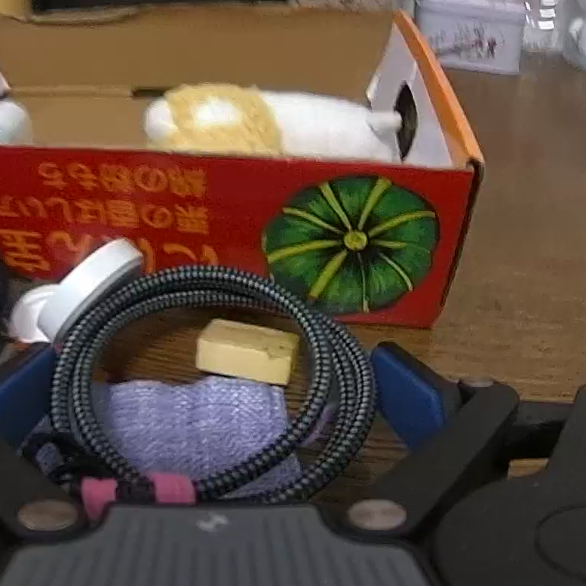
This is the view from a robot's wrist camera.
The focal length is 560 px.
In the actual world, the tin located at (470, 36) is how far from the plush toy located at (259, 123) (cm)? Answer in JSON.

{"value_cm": 33.4}

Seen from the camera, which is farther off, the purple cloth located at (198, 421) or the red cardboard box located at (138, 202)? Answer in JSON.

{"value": "red cardboard box"}

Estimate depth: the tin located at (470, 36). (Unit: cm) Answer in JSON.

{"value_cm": 45.8}

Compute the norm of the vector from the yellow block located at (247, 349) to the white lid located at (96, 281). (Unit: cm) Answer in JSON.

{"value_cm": 6.0}

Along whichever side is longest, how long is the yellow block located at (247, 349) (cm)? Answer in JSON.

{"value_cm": 3.4}

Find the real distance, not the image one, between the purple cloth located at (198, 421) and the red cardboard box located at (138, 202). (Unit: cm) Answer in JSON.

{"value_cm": 7.6}

